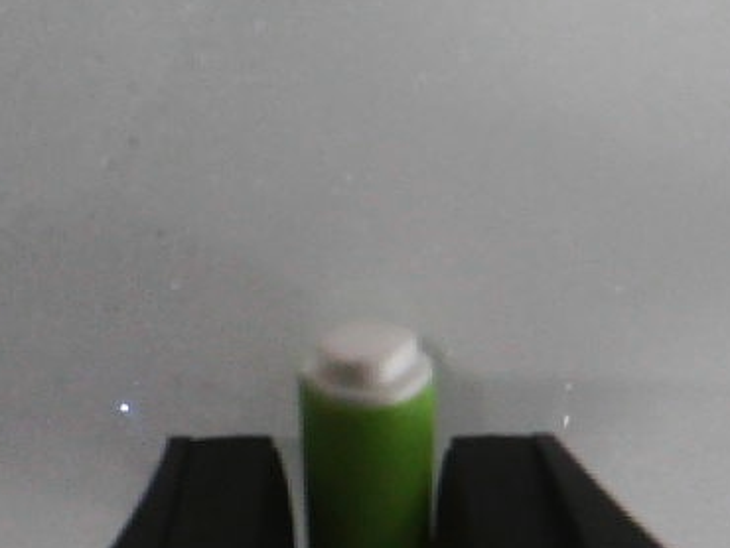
Depth of the spot at (249, 103) from the viewer in millimetres? Reply in plain English.
Answer: Approximately 113 mm.
Judge whether the spot at (192, 200) lies more than 50 mm away from the camera. Return a boolean.
Answer: true
how far away is the spot at (640, 140) from the camera in this shot
Give it in millimetres. Reply in plain English.
Answer: Roughly 117 mm.
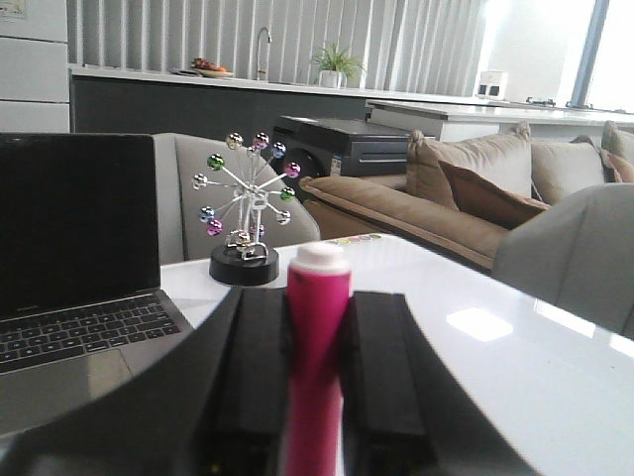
Depth of the spot at (422, 108) from the viewer in millimetres? Reply in plain English.
Answer: Approximately 2292 mm.
Judge whether the spot at (611, 277) lies more than 500 mm away from the camera. Return a boolean.
Answer: true
how far away is the spot at (83, 201) from the camera in this shot
Give it in millimetres. Reply in plain English.
Answer: Roughly 581 mm.
